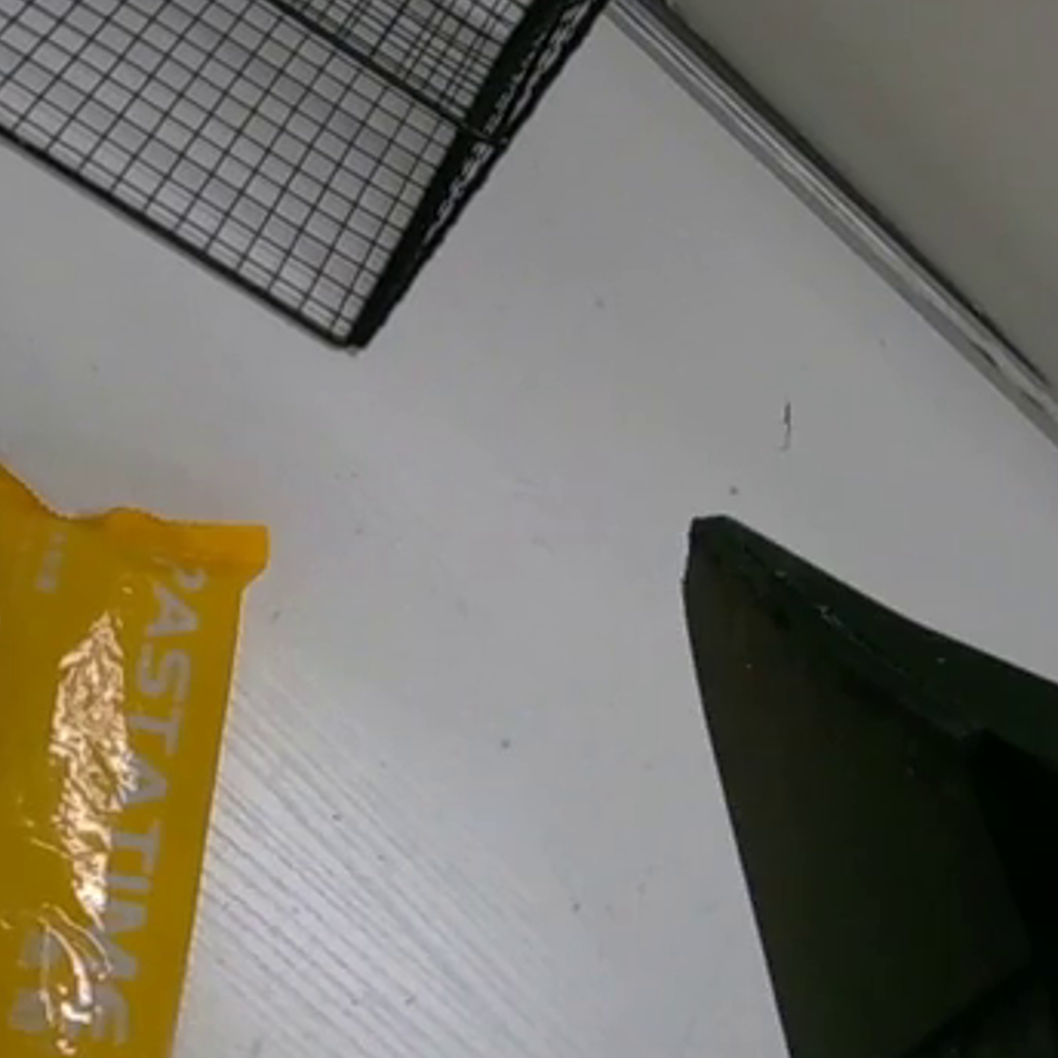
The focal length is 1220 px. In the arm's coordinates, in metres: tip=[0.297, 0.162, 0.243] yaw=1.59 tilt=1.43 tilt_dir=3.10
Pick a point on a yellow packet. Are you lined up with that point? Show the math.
Yellow packet: pixel (38, 976)
Going straight down, the gripper lands at: (54, 836)
Offset right in the picture ≈ 0.000 m
Offset up in the picture ≈ -0.031 m
Picture right, in the arm's axes = (cos(yaw), sin(yaw)) = (cos(1.59), sin(1.59)) = (-0.019, 1.000)
Picture up, in the arm's axes = (-sin(yaw), cos(yaw)) = (-1.000, -0.019)
Move = offset right × picture right + offset up × picture up = 0.000 × (-0.019, 1.000) + (-0.031) × (-1.000, -0.019) = (0.031, 0.001) m
New position = tip + move = (0.297, 0.162) + (0.031, 0.001) = (0.328, 0.163) m
Length of the move = √(0.031² + 0.001²) = 0.031 m
Lined up (within 0.02 m)? 0.031 ≥ 0.02, so no
